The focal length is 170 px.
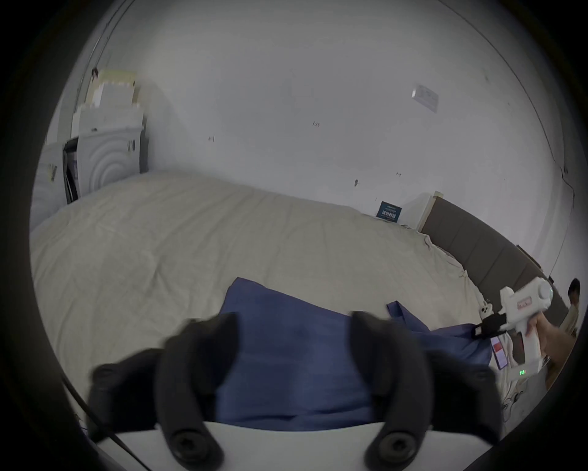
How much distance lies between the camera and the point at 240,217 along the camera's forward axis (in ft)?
1.959

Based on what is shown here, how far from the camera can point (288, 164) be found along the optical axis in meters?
1.005

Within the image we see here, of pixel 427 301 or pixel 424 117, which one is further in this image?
pixel 424 117

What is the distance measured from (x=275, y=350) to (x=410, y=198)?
1.251m

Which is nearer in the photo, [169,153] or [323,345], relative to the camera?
[323,345]

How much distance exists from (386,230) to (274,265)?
71.3 centimetres

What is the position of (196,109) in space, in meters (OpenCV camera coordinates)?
(-0.655, -0.845, 0.834)

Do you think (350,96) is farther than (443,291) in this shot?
Yes

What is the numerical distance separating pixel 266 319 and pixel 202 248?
247 millimetres

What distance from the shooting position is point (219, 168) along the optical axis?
3.376 ft

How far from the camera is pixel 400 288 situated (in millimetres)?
447

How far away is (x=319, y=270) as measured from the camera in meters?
0.447

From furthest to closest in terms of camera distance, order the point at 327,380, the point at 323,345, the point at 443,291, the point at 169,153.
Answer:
1. the point at 169,153
2. the point at 443,291
3. the point at 323,345
4. the point at 327,380

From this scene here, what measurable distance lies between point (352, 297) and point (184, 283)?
1.226 feet

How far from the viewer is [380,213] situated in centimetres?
110.8

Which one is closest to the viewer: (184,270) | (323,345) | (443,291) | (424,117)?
(323,345)

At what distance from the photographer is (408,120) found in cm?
79.5

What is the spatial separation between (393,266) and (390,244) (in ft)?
0.626

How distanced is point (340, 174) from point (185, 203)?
865 mm

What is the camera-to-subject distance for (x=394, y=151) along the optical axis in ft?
2.981

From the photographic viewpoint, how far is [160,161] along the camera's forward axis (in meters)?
0.999

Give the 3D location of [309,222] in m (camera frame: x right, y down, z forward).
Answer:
(0.061, -0.056, 0.708)

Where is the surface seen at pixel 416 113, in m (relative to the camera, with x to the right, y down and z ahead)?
(0.793, -0.800, 0.763)
